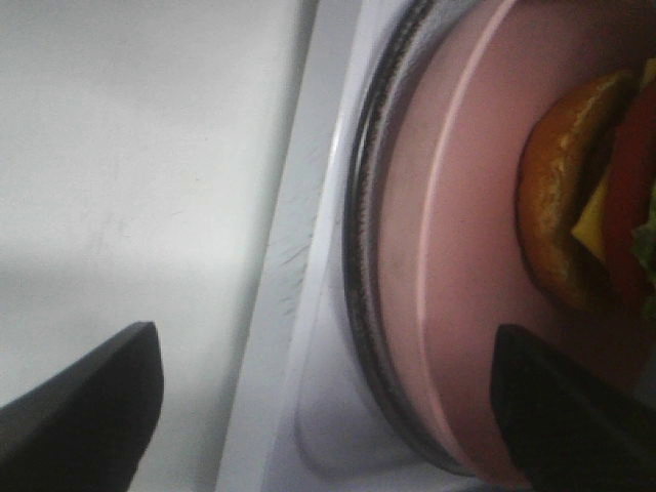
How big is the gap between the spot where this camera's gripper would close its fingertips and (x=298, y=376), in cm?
5.8

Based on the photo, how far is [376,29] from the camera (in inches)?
6.80

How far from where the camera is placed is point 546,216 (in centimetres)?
20.5

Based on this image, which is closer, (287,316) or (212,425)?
(287,316)

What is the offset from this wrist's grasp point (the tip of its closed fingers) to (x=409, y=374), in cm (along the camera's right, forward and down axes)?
(2.6, 4.4, 1.6)

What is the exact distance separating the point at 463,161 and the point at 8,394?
17.9 centimetres

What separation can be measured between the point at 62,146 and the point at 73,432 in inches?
4.57

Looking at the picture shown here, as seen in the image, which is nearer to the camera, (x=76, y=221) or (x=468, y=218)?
(x=76, y=221)

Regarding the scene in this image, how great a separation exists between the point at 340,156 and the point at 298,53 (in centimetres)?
6.8

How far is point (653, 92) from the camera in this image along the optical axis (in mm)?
184

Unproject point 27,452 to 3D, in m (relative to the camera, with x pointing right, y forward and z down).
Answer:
(-0.039, 0.067, 0.029)

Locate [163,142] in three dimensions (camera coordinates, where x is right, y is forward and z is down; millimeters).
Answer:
(-60, 187, -30)

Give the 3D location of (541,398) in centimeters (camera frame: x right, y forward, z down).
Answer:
(4.1, 9.9, 3.3)

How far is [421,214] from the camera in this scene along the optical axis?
14.2 centimetres

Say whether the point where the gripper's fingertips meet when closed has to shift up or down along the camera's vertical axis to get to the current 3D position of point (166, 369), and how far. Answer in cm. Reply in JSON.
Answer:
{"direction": "down", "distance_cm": 2.3}

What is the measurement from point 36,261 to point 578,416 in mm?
159

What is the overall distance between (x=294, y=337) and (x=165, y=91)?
0.099 meters

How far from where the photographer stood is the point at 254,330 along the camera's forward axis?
19.0 cm

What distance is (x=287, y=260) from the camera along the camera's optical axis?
0.594ft

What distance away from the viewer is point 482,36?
147 mm

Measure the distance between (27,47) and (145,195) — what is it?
58 millimetres

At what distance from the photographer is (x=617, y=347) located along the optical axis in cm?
25.3

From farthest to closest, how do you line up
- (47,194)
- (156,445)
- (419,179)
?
(156,445), (47,194), (419,179)

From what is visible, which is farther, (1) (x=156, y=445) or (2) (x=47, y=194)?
(1) (x=156, y=445)

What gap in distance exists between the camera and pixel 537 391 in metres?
0.100

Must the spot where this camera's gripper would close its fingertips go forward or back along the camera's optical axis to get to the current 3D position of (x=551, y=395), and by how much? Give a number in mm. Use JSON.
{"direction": "back", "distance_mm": 25}

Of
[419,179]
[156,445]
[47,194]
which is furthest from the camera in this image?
[156,445]
